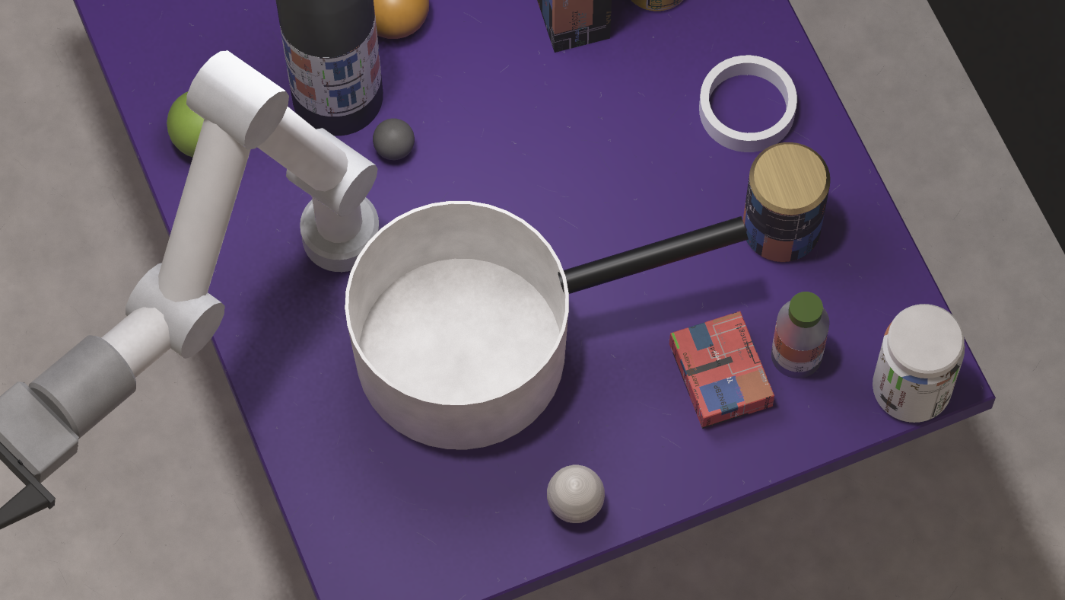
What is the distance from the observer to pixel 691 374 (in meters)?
2.702

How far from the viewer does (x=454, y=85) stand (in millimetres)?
2856

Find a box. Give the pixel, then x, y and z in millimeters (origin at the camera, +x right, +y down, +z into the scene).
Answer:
(721,369), at (173, 64, 2704)

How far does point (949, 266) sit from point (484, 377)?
0.896m

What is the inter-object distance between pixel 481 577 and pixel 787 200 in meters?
0.439

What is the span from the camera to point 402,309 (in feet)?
9.038

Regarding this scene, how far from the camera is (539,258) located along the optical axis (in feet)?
8.849

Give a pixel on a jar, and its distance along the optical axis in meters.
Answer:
(919,363), 2.608 meters

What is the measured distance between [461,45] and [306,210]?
0.244 metres

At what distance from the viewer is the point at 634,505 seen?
267.9cm

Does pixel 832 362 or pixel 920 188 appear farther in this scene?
pixel 920 188

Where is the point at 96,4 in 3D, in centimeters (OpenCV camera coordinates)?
(-42.7, -28.9, 289.4)

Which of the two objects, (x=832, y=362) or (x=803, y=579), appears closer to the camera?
(x=832, y=362)

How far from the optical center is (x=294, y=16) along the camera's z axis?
8.655ft

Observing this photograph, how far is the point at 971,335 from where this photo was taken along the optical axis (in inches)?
134.04

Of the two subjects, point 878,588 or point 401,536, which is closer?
point 401,536

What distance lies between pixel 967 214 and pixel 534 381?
1.004 metres

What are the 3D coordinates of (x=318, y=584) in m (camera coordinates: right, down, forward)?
(-0.192, 0.255, 2.649)

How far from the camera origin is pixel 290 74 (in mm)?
2766
